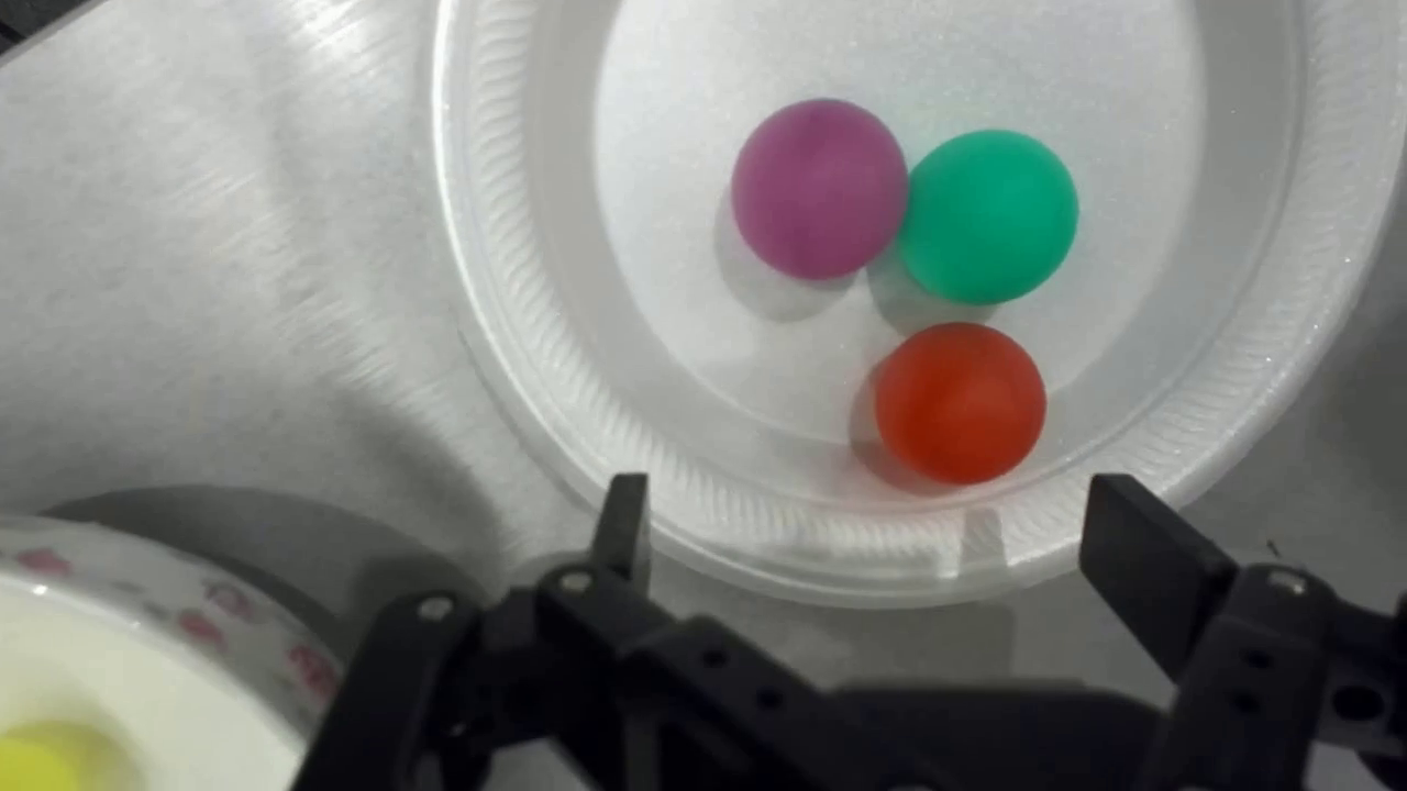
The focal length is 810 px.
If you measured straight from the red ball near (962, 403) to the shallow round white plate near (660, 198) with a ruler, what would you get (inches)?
3.5 in
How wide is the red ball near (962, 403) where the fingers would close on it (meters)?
0.040 m
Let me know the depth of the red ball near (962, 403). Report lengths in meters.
0.184 m
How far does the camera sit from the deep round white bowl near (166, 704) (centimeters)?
20.6 cm
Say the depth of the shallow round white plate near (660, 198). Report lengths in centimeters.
19.9 cm
